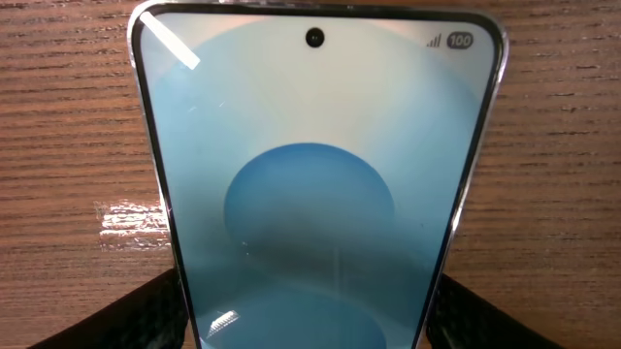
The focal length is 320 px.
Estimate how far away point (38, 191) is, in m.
0.08
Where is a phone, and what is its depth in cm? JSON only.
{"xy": [317, 102], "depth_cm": 6.2}
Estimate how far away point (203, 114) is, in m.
0.06
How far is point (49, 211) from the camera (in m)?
0.09
